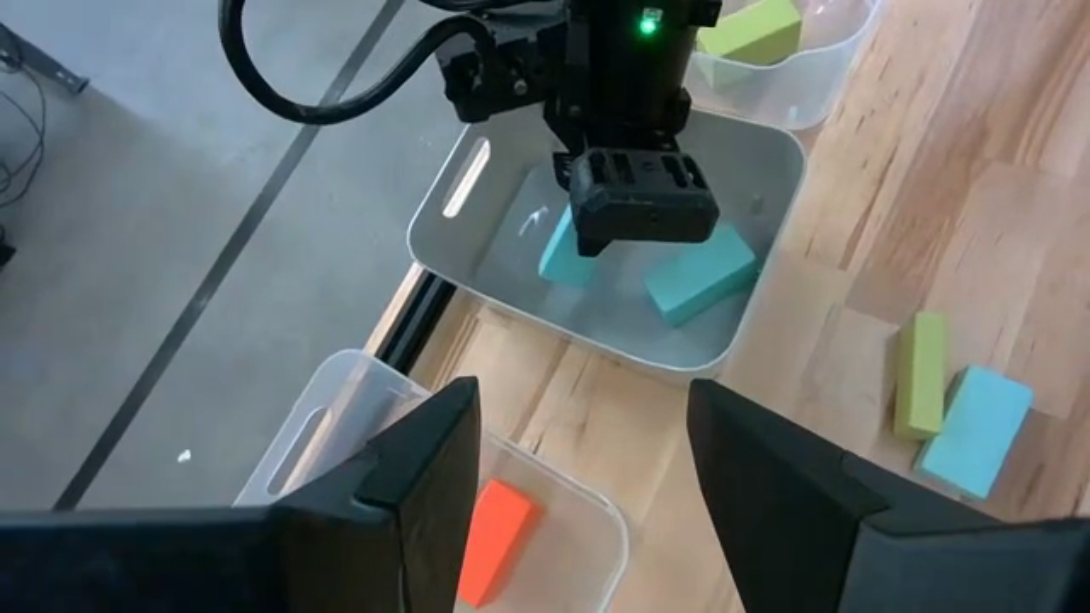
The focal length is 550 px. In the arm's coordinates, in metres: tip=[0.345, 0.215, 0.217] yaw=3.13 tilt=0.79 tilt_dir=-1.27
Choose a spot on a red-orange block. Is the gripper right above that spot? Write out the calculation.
Red-orange block: at (496, 521)
Spot straight below the gripper: (690, 494)
Gap right in the image ≈ -0.103 m
Gap up in the image ≈ -0.014 m
Image right, in the arm's axes = (cos(yaw), sin(yaw)) = (cos(3.13), sin(3.13)) = (-1.000, 0.012)
Image up, in the arm's axes = (-sin(yaw), cos(yaw)) = (-0.012, -1.000)
Move = gap right × image right + gap up × image up = -0.103 × (-1.000, 0.012) + (-0.014) × (-0.012, -1.000) = (0.103, 0.013) m
Goal = tip + move = (0.345, 0.215) + (0.103, 0.013) = (0.448, 0.228) m
Distance to move = √(0.103² + 0.013²) = 0.104 m
Lined up (within 0.02 m)? 0.104 ≥ 0.02, so no
